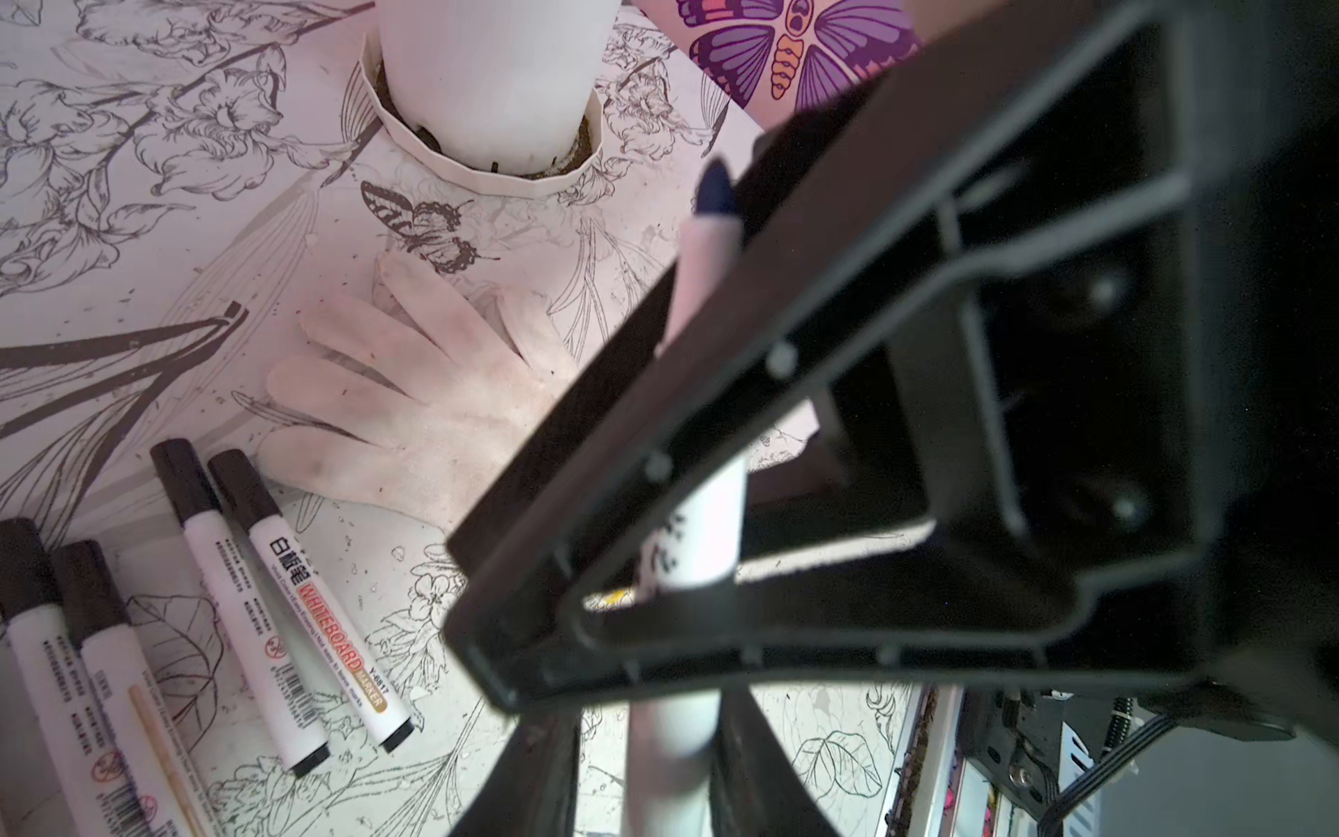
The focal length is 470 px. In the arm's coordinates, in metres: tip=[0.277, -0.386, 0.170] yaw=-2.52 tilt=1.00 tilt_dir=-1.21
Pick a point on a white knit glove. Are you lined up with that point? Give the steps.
White knit glove: at (443, 434)
Where the gripper would land if lowered vertically: (647, 675)
Offset right in the picture: about -0.057 m
Offset up in the picture: about 0.106 m
Picture right, in the arm's axes = (cos(yaw), sin(yaw)) = (cos(-2.52), sin(-2.52)) = (-0.813, -0.582)
Picture up, in the arm's axes = (-sin(yaw), cos(yaw)) = (0.582, -0.813)
Move = offset right * picture right + offset up * picture up = -0.057 * (-0.813, -0.582) + 0.106 * (0.582, -0.813) = (0.108, -0.053) m
Target = tip + move = (0.277, -0.386) + (0.108, -0.053) = (0.385, -0.439) m
Length of the move = sqrt(0.108^2 + (-0.053)^2) = 0.120 m
Lined up (within 0.02 m)? 0.120 >= 0.02, so no
